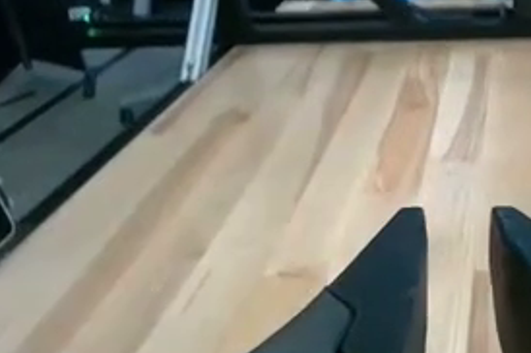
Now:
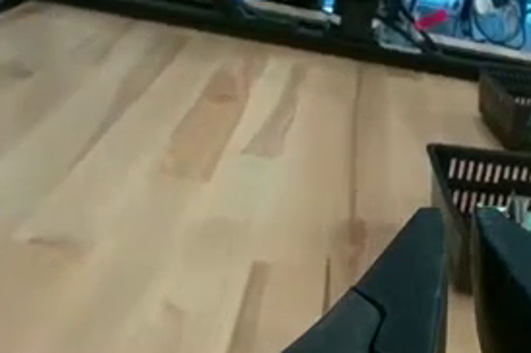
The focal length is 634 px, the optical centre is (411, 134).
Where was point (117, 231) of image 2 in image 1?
[347, 256]
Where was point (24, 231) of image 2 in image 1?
[271, 266]
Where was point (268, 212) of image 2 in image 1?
[478, 217]
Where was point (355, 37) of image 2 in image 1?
out of view
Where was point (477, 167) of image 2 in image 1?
out of view
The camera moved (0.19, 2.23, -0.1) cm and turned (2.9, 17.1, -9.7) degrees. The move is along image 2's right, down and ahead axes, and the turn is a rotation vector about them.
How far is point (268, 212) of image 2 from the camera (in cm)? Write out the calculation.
Match in image 1: (478, 217)
Lens distortion: small
Corrected for the turn = (478, 217) rotated by (-2.9, -17.1, 9.7) degrees = (269, 246)
Shift in y = 246 - 212 = 34 px
Pixels from centre = 246 - 134 = 112 px
Depth = (focal length × move down - pixels from centre × move ahead) / shift = (634 × 2.23 - 112 × (-0.1)) / 34 = (1413.82 - (-11.2)) / 34 = 1425.02 / 34 = 41.9 cm
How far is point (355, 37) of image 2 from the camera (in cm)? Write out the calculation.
Match in image 1: out of view, so can't triangulate
Estimated depth ≈ 75.5 cm
